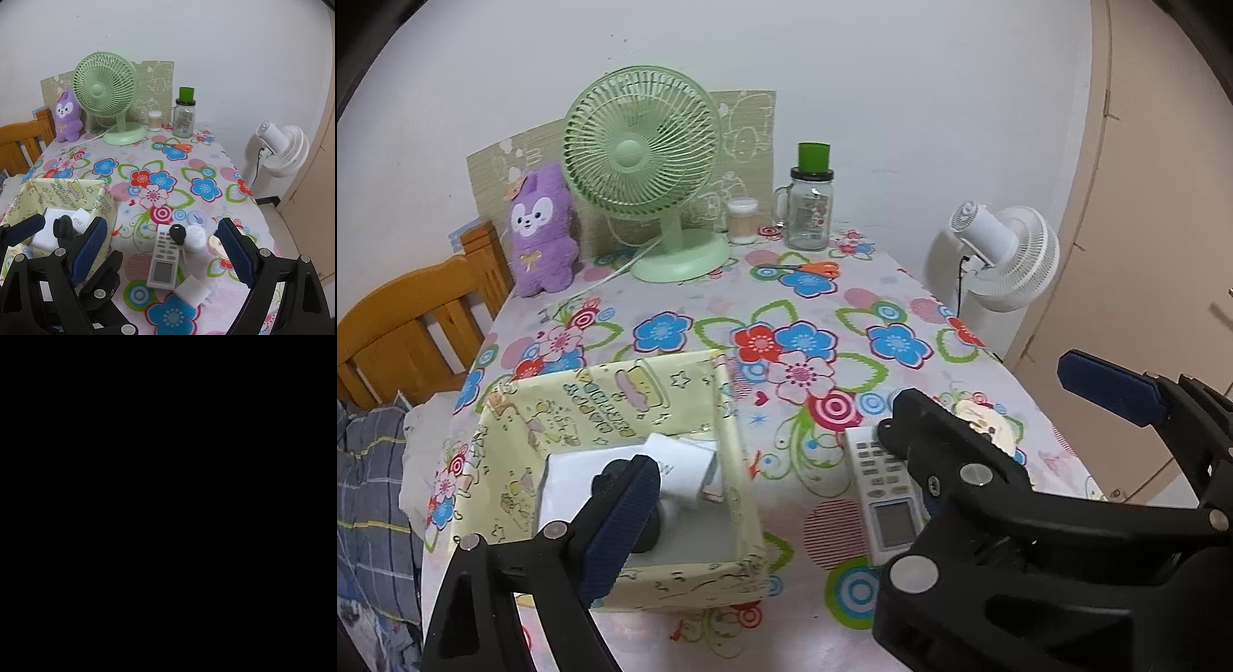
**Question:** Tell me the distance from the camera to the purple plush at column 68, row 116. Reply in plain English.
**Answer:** It's about 0.512 metres away.

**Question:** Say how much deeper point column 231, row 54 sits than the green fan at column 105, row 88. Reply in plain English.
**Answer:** That's about 0.137 metres.

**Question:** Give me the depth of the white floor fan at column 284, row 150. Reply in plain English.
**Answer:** Roughly 0.588 metres.

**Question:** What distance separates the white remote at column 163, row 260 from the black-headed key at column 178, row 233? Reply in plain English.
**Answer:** I'd say 0.055 metres.

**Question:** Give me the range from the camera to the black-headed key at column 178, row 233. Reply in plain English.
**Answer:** The camera is 0.259 metres from the black-headed key at column 178, row 233.

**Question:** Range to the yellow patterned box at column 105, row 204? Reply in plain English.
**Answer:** I'd say 0.245 metres.

